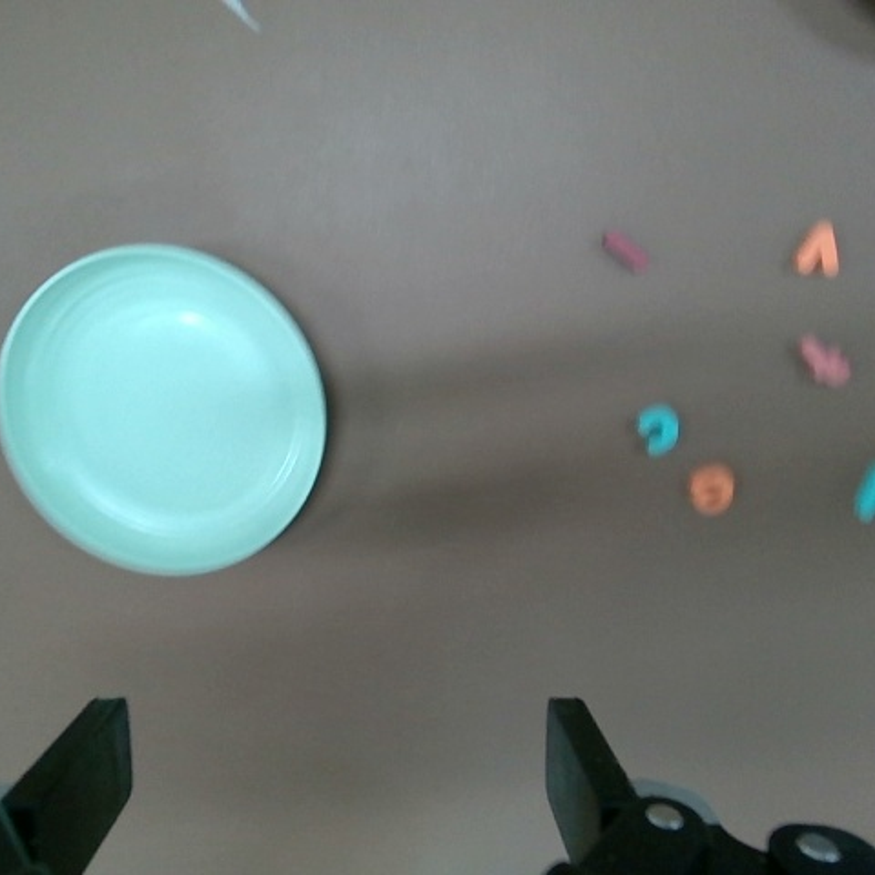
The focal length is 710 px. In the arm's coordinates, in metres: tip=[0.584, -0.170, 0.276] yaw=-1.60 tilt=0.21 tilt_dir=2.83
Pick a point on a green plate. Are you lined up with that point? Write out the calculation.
Green plate: at (163, 405)
Spot straight below the gripper: (393, 416)
Error right in the image ≈ -0.140 m
Error up in the image ≈ 0.010 m
Image right, in the arm's axes = (cos(yaw), sin(yaw)) = (cos(-1.60), sin(-1.60)) = (-0.029, -1.000)
Image up, in the arm's axes = (-sin(yaw), cos(yaw)) = (1.000, -0.029)
Move = error right × image right + error up × image up = -0.140 × (-0.029, -1.000) + 0.010 × (1.000, -0.029) = (0.014, 0.140) m
Target = tip + move = (0.584, -0.170) + (0.014, 0.140) = (0.598, -0.030) m
Distance to move = √(0.014² + 0.140²) = 0.141 m
Lined up (within 0.02 m)? 0.141 ≥ 0.02, so no
